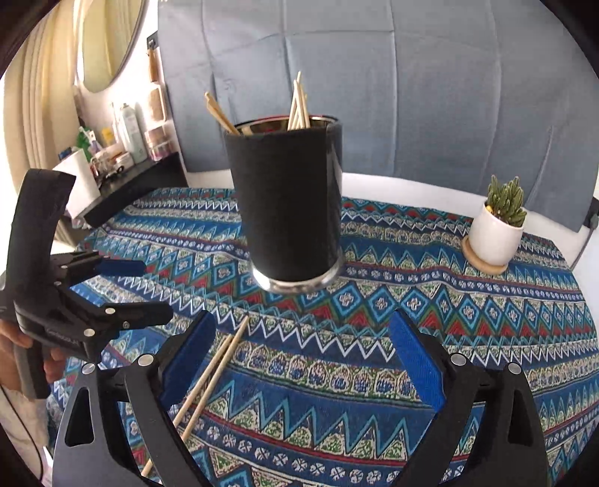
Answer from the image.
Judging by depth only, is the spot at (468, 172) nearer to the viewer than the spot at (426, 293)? Nope.
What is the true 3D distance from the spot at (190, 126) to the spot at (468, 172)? Approx. 67.7 cm.
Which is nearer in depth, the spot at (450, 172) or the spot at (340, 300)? The spot at (340, 300).
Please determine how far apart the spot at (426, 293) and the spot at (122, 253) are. Approx. 46.5 cm.
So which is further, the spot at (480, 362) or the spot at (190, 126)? The spot at (190, 126).
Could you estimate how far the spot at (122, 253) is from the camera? Approx. 32.3 cm.
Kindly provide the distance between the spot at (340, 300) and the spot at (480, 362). Approx. 16.3 cm.
